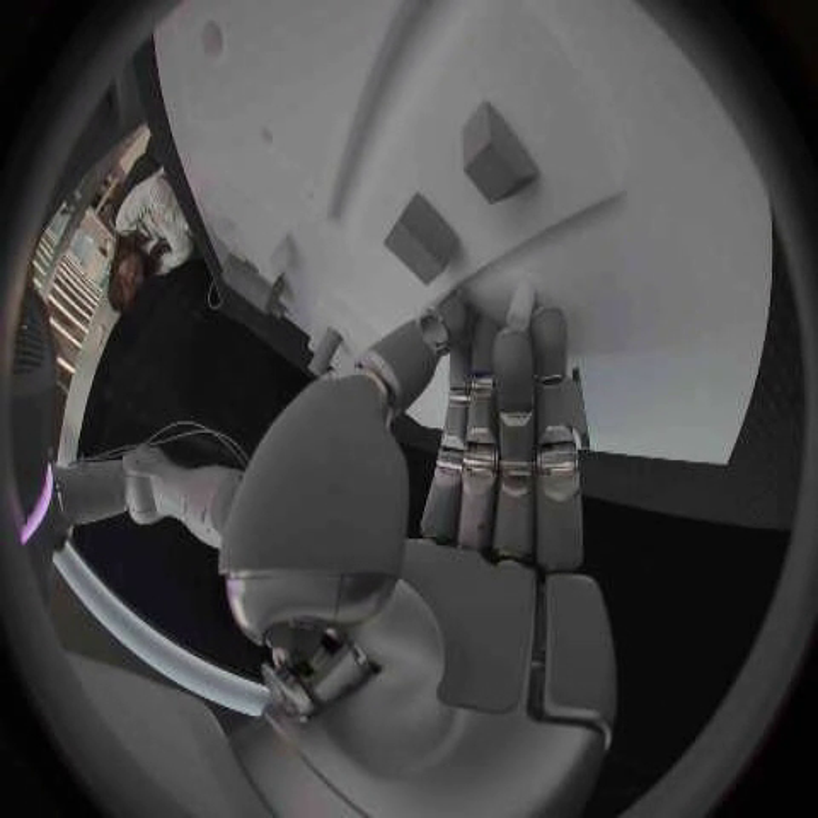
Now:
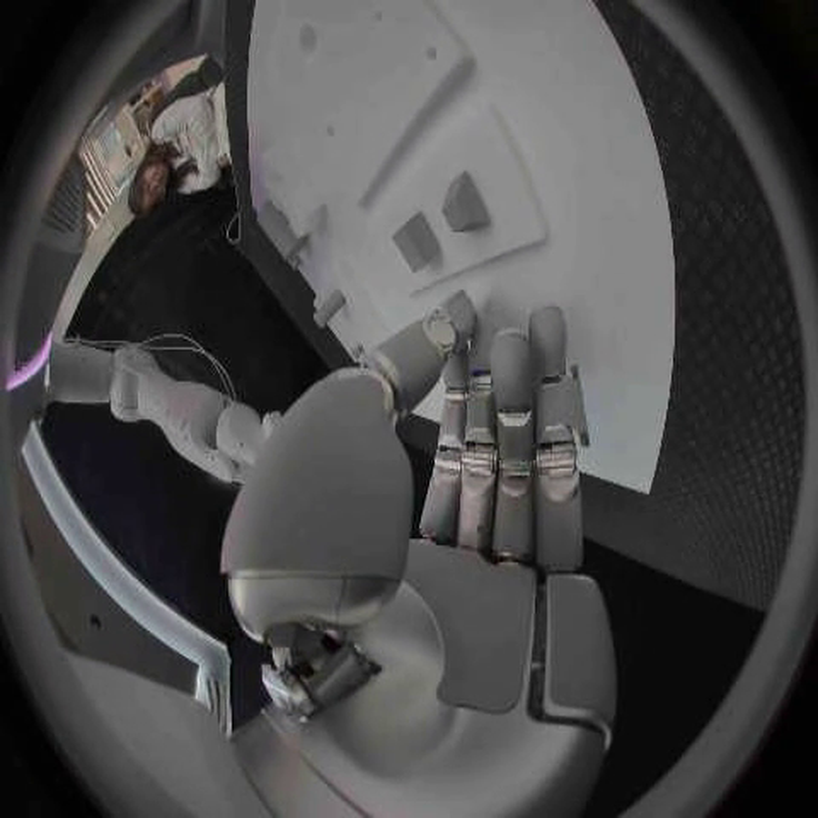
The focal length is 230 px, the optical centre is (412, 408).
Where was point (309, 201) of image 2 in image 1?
[270, 237]
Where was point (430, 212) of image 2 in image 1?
[435, 186]
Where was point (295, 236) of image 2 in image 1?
[268, 282]
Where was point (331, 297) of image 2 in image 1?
[325, 336]
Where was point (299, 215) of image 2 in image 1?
[263, 258]
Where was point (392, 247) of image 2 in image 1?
[389, 256]
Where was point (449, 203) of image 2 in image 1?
[471, 158]
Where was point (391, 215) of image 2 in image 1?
[375, 214]
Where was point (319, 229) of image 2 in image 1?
[291, 264]
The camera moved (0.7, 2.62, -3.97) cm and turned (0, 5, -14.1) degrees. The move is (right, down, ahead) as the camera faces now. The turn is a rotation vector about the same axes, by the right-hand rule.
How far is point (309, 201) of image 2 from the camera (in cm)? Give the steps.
In image 1: (270, 237)
Lens distortion: too large to triangulate
Depth by eye ≈ 15.5 cm
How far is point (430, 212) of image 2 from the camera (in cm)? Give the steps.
In image 1: (435, 186)
Lens distortion: too large to triangulate
Depth by eye ≈ 10.7 cm
